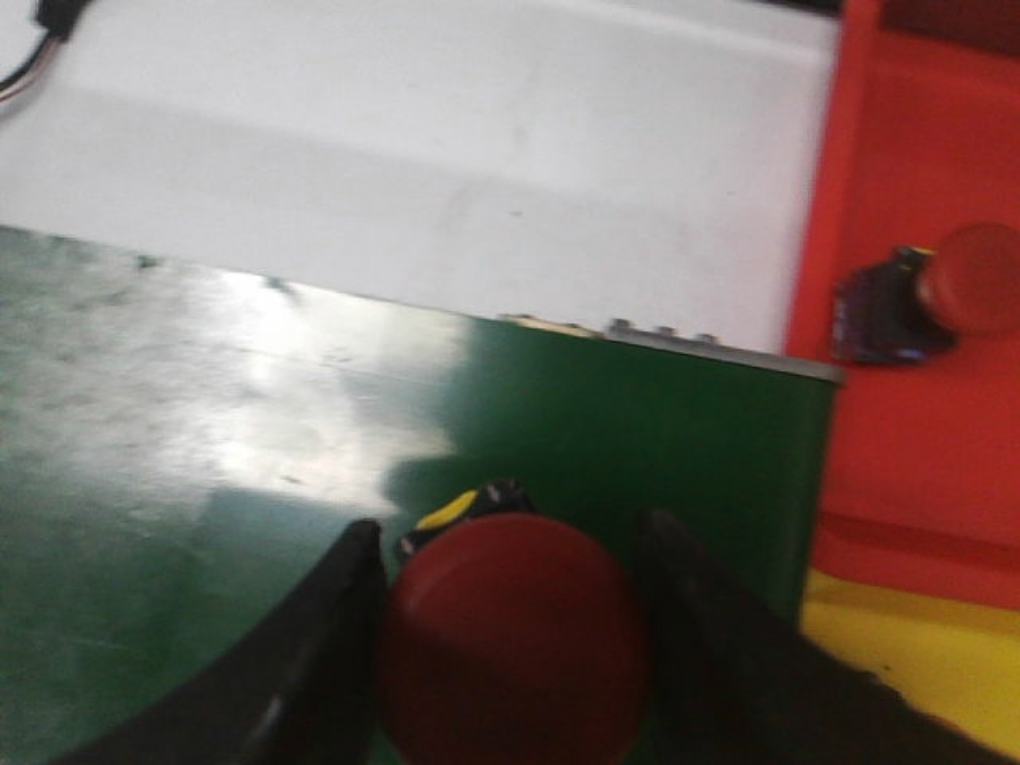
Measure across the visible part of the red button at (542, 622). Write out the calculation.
Actual span ~ 3.4 cm
Edges: (384, 622), (644, 622)
Span in the image = 644 - 384 = 260 px
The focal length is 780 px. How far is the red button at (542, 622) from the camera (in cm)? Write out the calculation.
Depth = focal length * actual span / span in the image = 780 * 3.4 / 260 = 10.2 cm
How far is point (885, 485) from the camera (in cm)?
30.8
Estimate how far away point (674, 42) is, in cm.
33.6
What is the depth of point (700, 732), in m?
0.09
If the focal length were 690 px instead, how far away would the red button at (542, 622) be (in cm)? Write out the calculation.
Depth = focal length * actual span / span in the image = 690 * 3.4 / 260 = 9.0 cm
